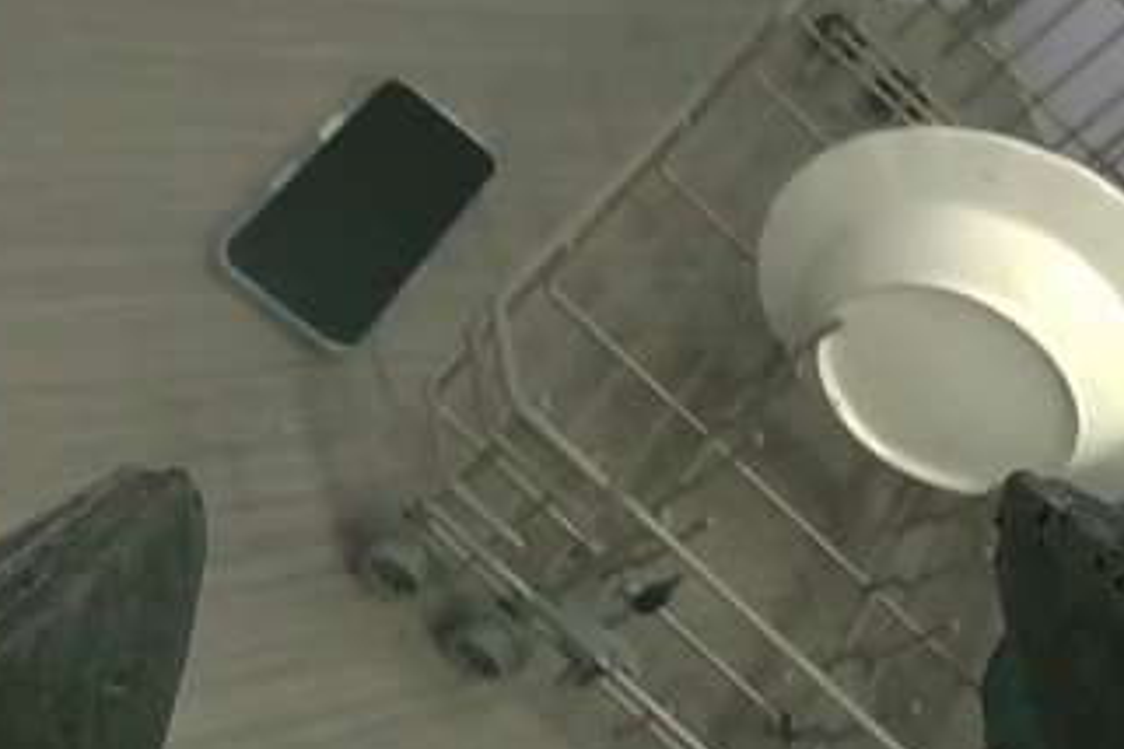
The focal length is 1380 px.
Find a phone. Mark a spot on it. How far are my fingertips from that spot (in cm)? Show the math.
Where the fingertips would meet: pixel (595, 498), depth ≈ 14.9 cm
Phone: pixel (355, 218), depth ≈ 61.2 cm
Forward = object depth − fingertip depth = 61.2 − 14.9 = 46.3 cm
Right of the fingertips ≈ -11.7 cm
Down from the fingertips ≈ -6.7 cm
Straight-line distance = √(forward² + right² + down²) = √(46.3² + (-11.7)² + (-6.7)²) = 48.2 cm
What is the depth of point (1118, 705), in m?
0.115
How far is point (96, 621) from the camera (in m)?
0.119
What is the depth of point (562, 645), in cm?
52.4
